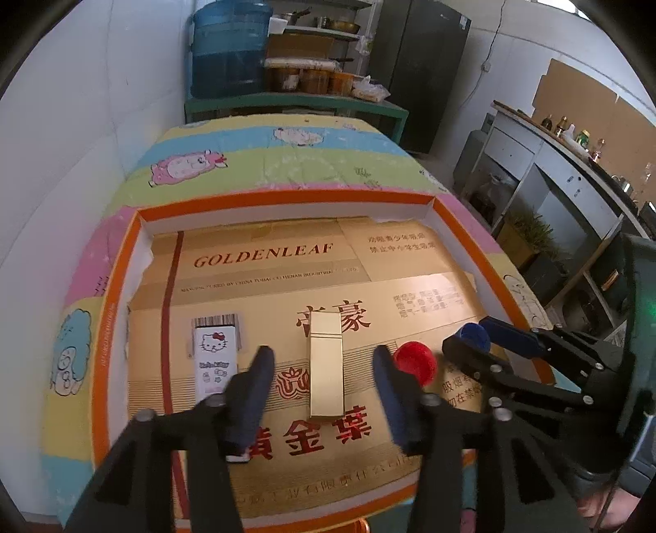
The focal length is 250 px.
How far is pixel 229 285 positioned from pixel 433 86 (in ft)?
7.114

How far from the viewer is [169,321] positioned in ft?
0.463

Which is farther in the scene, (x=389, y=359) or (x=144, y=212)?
(x=144, y=212)

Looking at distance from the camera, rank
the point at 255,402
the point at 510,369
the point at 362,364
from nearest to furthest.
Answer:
the point at 255,402
the point at 510,369
the point at 362,364

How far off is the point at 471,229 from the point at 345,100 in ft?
2.355

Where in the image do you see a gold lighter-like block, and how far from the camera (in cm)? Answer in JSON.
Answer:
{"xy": [326, 365], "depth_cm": 12.7}

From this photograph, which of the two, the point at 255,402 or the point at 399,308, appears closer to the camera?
the point at 255,402

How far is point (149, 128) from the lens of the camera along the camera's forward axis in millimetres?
334

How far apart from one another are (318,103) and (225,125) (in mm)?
440

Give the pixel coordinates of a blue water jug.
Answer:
(230,49)

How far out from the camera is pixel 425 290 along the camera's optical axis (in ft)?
0.637

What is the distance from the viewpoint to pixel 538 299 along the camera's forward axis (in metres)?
0.884

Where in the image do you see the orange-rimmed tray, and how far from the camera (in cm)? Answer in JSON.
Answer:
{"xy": [287, 196], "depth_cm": 20.7}

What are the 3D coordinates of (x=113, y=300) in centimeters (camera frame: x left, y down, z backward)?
(13.8, 1.0, -12.1)

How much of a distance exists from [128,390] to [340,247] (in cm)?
19.4

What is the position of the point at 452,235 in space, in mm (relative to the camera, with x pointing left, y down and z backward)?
(-131, -52, -231)

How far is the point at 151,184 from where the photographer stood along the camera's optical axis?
25.2 centimetres

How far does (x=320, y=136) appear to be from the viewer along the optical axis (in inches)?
15.99

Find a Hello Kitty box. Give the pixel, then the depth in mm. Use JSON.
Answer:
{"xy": [215, 361], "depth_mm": 123}

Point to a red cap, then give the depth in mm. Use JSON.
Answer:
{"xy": [414, 363], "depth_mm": 150}

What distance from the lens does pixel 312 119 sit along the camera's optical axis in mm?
487

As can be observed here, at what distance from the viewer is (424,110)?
1553 mm
